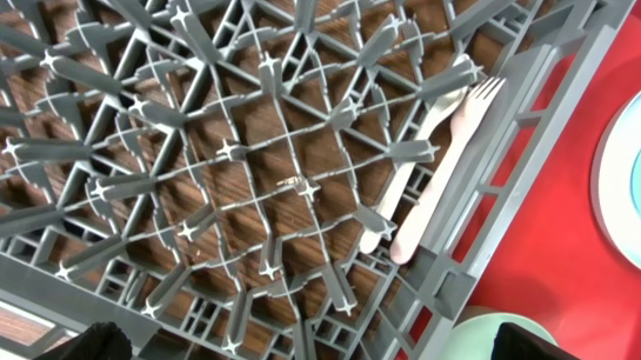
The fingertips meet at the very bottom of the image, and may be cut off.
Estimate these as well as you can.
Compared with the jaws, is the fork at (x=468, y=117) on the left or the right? right
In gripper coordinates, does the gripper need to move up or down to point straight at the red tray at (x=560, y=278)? down
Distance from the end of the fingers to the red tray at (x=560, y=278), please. 32.8 cm
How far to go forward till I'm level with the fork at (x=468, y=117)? 21.1 cm
